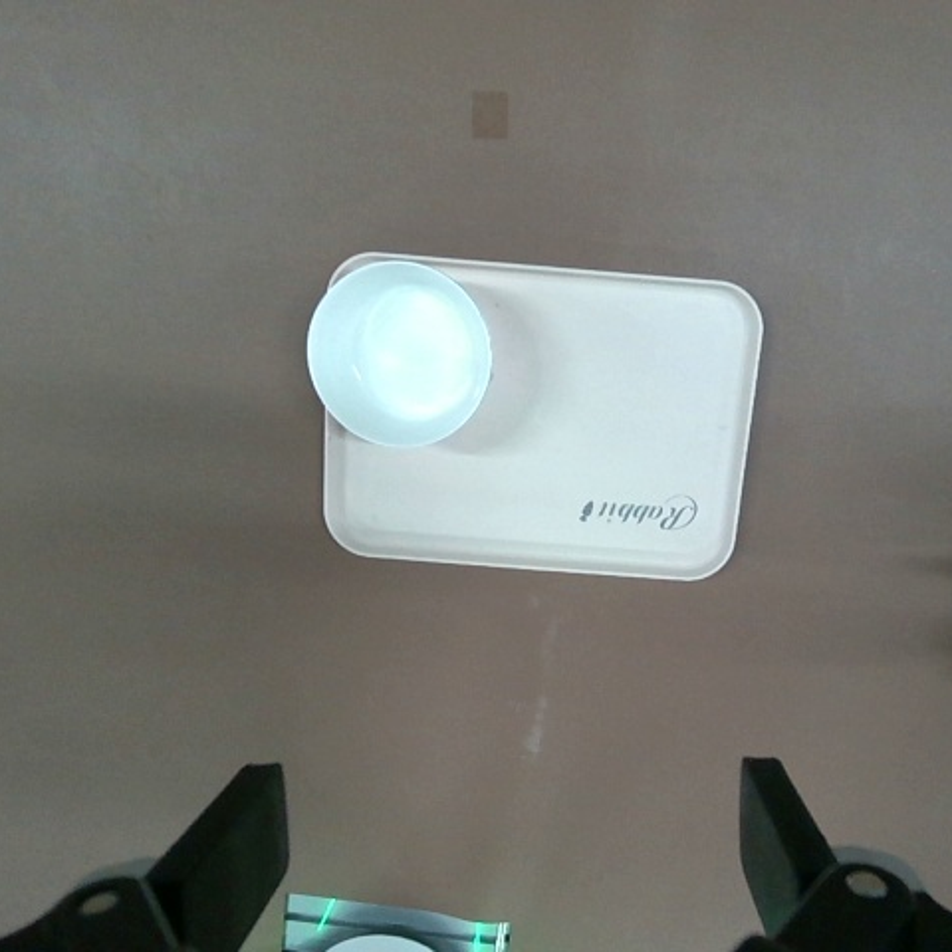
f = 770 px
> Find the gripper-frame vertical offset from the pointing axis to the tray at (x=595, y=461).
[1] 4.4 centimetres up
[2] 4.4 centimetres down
1
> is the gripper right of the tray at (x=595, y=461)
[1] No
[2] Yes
1
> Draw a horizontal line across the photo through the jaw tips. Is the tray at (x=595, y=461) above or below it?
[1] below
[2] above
2
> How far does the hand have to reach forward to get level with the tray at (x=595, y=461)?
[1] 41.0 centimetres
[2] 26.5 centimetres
1
